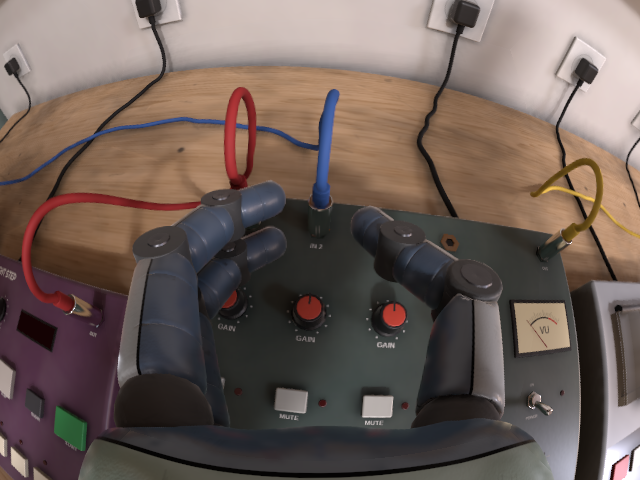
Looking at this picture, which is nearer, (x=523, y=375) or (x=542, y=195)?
(x=523, y=375)

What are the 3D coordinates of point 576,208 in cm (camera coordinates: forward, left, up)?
(26.3, -34.2, 4.2)

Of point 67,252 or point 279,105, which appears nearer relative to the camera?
point 67,252

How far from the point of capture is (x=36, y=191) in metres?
0.24

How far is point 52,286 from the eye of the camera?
149mm

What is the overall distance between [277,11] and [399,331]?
413 mm

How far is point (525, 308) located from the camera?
0.498 feet

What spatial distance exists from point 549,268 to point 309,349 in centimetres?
19.2

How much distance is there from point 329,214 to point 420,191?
0.14 m

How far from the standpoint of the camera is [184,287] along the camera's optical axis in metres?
0.06

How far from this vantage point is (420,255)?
9.3 cm

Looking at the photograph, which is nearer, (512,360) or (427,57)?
(512,360)

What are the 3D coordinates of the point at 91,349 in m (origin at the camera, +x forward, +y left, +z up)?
(0.133, 0.151, -0.072)

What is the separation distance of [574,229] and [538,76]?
1.187 feet

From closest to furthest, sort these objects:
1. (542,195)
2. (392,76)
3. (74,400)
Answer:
(74,400) → (542,195) → (392,76)

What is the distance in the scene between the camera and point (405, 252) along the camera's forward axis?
97mm

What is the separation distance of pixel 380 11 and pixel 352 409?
1.421 feet

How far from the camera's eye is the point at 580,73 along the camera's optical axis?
249 mm

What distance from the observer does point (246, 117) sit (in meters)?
0.30

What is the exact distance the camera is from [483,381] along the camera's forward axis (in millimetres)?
48

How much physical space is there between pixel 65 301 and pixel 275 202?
136mm

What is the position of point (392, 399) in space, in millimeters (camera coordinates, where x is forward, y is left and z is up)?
(125, -37, -82)

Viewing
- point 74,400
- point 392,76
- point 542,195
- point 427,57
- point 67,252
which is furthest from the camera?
point 392,76
